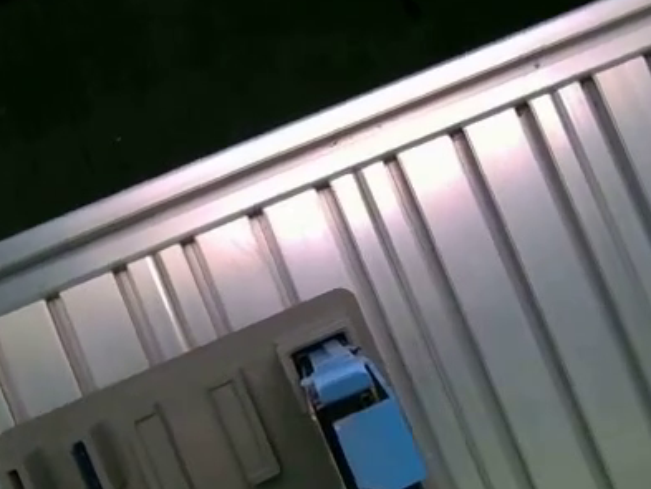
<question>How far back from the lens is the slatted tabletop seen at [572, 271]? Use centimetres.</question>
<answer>36.4 centimetres.</answer>
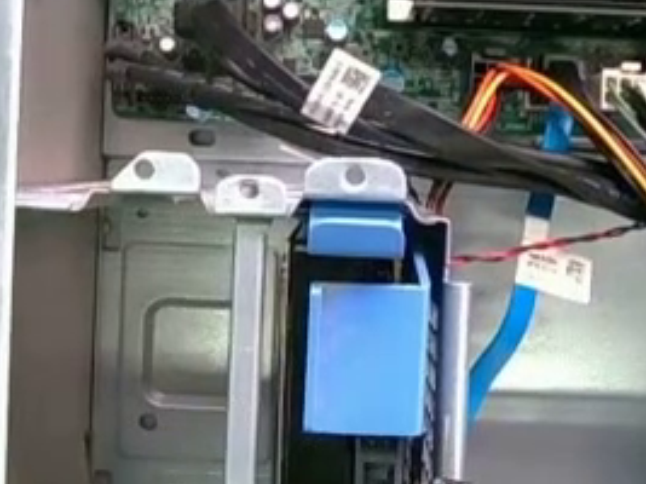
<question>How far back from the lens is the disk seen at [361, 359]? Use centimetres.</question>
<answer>16.6 centimetres.</answer>
